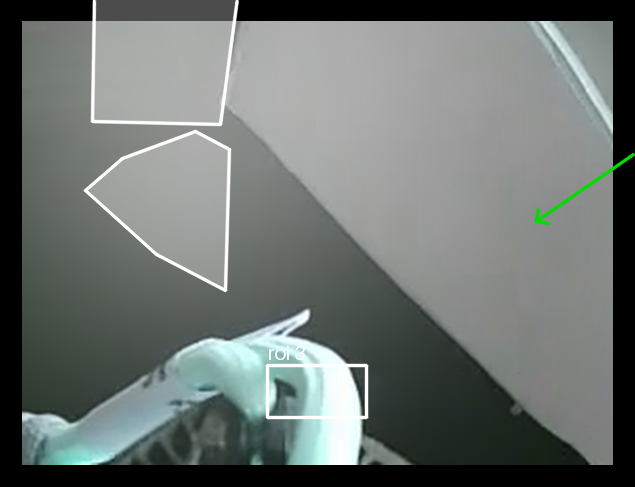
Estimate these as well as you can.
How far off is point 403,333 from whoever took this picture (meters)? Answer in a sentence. It's about 0.654 metres away.
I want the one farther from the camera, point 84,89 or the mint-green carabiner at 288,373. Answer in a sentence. I think point 84,89.
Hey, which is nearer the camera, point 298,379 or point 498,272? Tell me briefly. Going with point 298,379.
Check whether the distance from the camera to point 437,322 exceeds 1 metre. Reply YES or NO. NO.
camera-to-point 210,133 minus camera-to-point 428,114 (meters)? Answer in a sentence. Point 210,133 sits 0.174 metres further back.
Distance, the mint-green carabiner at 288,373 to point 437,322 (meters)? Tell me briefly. Straight line: 0.546 metres.
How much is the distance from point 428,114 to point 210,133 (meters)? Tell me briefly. Around 0.237 metres.
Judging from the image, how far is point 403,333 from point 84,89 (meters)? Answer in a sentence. I get 0.315 metres.
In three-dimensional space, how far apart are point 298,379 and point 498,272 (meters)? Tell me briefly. Estimated: 0.480 metres.
